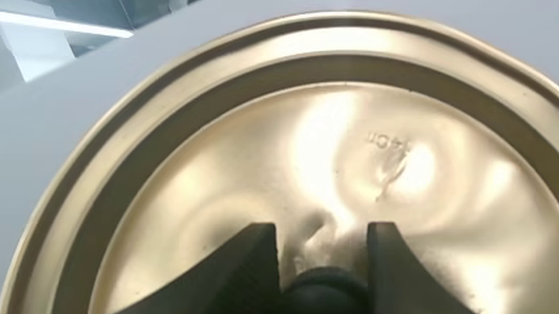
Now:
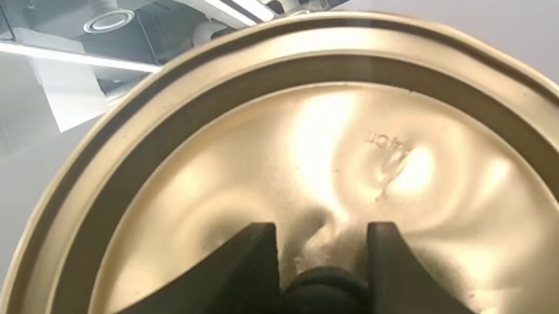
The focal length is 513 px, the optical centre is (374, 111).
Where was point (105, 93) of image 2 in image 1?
[78, 58]
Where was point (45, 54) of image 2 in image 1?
[13, 18]
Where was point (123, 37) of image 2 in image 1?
[96, 1]
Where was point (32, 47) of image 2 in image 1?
out of view
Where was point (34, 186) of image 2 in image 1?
out of view
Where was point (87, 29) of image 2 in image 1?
out of view
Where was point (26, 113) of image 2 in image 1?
out of view
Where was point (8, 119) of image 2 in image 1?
out of view
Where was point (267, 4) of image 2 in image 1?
out of view
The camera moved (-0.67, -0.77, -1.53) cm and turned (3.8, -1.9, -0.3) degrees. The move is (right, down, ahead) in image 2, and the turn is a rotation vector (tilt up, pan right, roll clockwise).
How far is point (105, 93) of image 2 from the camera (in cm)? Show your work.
Match in image 1: (78, 58)
Lens distortion: small
Without the rotation = (78, 58) rotated by (-3.8, 1.9, 0.3) degrees = (102, 91)
Parallax in x = 102 − 105 = -3 px, too small to triangulate
Depth by eye ≈ 294.3 cm
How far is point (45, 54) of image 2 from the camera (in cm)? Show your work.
Match in image 1: (13, 18)
Lens distortion: too large to triangulate
Depth by eye ≈ 237.3 cm
